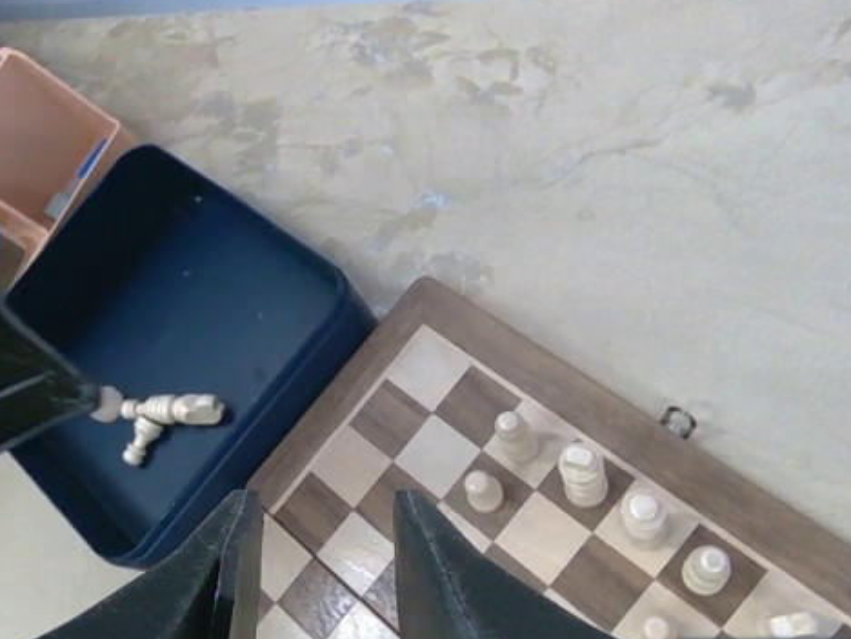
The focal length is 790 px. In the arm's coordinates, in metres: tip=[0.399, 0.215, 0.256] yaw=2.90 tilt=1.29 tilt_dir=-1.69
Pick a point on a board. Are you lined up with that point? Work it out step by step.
Board: at (391, 437)
Where the gripper would land if lowered straight down: (527, 635)
Error right in the picture ≈ -0.053 m
Error up in the picture ≈ 0.092 m
Picture right, in the arm's axes = (cos(yaw), sin(yaw)) = (cos(2.90), sin(2.90)) = (-0.971, 0.239)
Picture up, in the arm's axes = (-sin(yaw), cos(yaw)) = (-0.239, -0.971)
Move = error right × picture right + error up × picture up = -0.053 × (-0.971, 0.239) + 0.092 × (-0.239, -0.971) = (0.029, -0.102) m
Target = tip + move = (0.399, 0.215) + (0.029, -0.102) = (0.428, 0.113) m
Distance to move = √(0.029² + (-0.102)²) = 0.106 m
Lined up (within 0.02 m)? 0.106 ≥ 0.02, so no
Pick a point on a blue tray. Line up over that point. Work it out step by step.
Blue tray: at (173, 292)
Where the gripper would land if lowered straight down: (527, 635)
Error right in the picture ≈ -0.195 m
Error up in the picture ≈ 0.211 m
Picture right, in the arm's axes = (cos(yaw), sin(yaw)) = (cos(2.90), sin(2.90)) = (-0.971, 0.239)
Picture up, in the arm's axes = (-sin(yaw), cos(yaw)) = (-0.239, -0.971)
Move = error right × picture right + error up × picture up = -0.195 × (-0.971, 0.239) + 0.211 × (-0.239, -0.971) = (0.139, -0.251) m
Target = tip + move = (0.399, 0.215) + (0.139, -0.251) = (0.538, -0.036) m
Distance to move = √(0.139² + (-0.251)²) = 0.287 m
Already lined up (within 0.02 m)? 0.287 ≥ 0.02, so no
